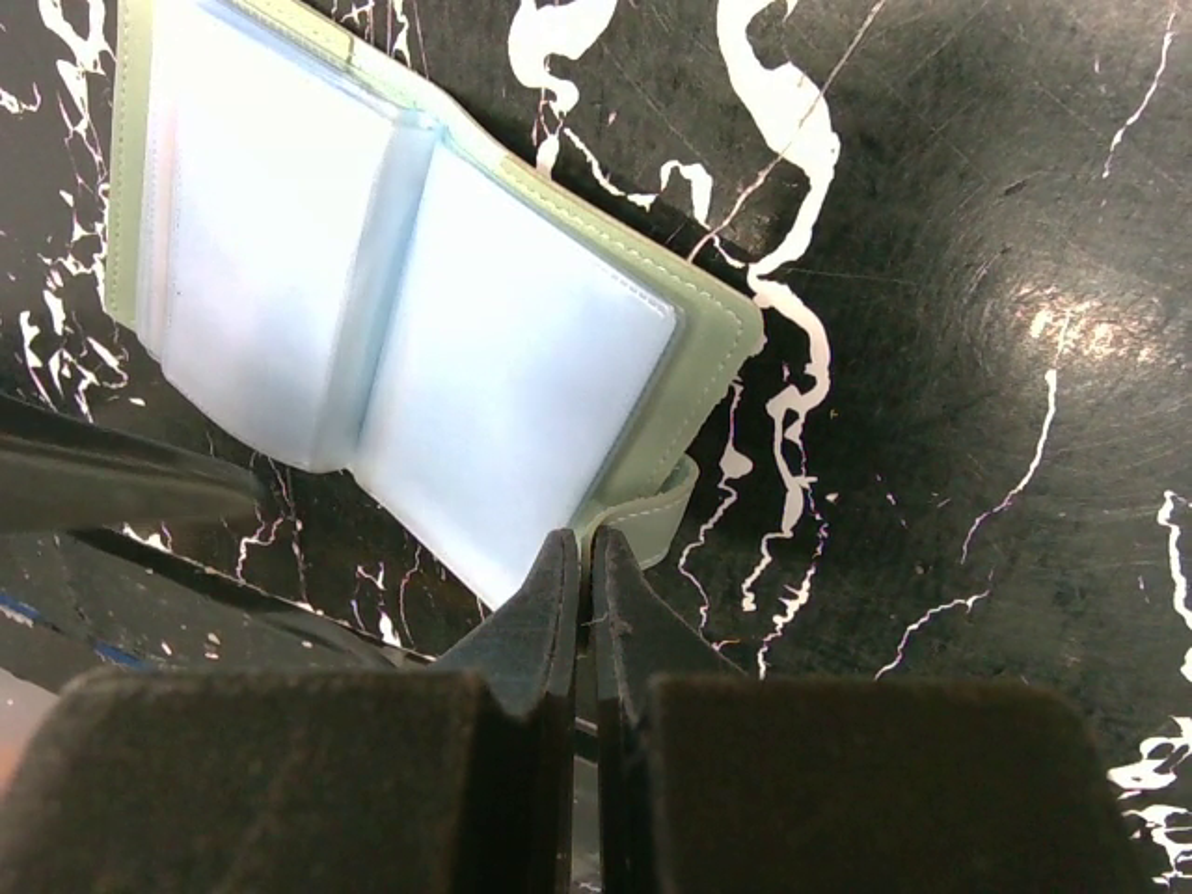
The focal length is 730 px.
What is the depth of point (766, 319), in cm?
14.4
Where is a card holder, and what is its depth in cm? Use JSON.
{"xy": [362, 287], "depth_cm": 15.5}
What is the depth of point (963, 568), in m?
0.153
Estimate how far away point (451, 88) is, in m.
0.146
